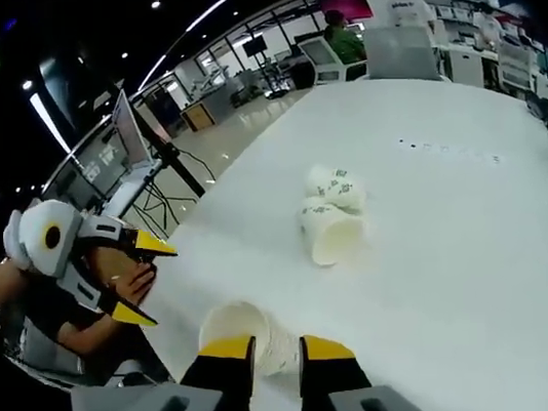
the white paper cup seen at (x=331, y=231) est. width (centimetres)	8.7
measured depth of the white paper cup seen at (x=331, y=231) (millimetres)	267
